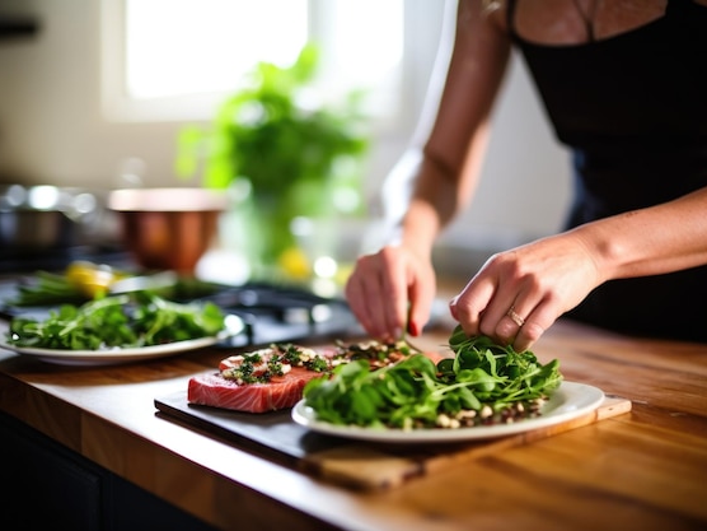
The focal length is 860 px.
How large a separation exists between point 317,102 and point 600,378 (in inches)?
51.6

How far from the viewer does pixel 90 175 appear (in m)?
3.63

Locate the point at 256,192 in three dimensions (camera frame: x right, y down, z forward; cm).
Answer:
(-23, -17, 205)

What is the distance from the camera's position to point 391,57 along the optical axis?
2.63 meters

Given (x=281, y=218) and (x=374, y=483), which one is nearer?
(x=374, y=483)

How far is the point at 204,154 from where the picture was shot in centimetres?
289

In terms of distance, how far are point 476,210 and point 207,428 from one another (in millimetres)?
1518

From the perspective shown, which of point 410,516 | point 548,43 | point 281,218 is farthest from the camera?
point 281,218

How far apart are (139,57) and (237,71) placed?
615mm

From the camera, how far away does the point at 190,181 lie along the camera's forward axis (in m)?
3.09

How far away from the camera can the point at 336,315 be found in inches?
57.6

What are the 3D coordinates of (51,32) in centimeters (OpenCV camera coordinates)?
(-134, -103, 382)

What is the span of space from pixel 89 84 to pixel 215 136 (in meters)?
1.70

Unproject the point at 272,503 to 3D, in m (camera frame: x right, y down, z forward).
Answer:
(-0.06, 0.18, 0.66)

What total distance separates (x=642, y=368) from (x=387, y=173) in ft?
4.68

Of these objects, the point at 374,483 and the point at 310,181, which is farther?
the point at 310,181

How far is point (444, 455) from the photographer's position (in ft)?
2.41

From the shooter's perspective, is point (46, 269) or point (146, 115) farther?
point (146, 115)

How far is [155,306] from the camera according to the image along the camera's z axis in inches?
49.1

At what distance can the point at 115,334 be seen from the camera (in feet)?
3.79

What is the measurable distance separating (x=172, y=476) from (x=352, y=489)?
187 mm

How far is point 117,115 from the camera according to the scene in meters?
3.52

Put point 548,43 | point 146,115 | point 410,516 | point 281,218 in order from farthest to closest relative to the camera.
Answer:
point 146,115
point 281,218
point 548,43
point 410,516
